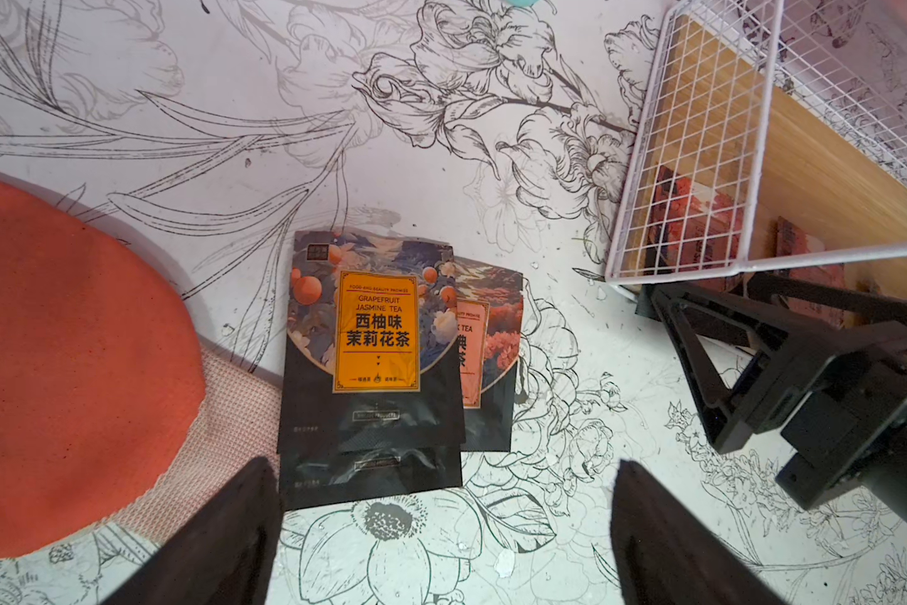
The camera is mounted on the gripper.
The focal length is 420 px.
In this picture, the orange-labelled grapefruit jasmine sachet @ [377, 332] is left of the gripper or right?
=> Left.
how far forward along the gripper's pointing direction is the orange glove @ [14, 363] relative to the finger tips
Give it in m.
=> 0.053 meters.
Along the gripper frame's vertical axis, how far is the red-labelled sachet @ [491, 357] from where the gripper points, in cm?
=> 6.2 centimeters down.
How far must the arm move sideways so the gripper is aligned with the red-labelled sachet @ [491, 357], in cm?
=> 2.3 centimeters to the right.
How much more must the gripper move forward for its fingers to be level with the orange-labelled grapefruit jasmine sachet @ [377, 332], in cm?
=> 8.9 centimeters.
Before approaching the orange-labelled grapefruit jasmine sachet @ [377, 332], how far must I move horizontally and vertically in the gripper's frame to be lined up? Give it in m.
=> 0.031 meters to the left / 0.029 meters down.
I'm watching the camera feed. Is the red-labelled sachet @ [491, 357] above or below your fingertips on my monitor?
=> Above.
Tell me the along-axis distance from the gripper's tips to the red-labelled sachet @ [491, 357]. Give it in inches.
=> 4.3 inches.
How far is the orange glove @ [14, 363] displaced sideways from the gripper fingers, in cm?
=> 15.3 centimeters to the left.
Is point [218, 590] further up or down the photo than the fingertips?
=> Down.
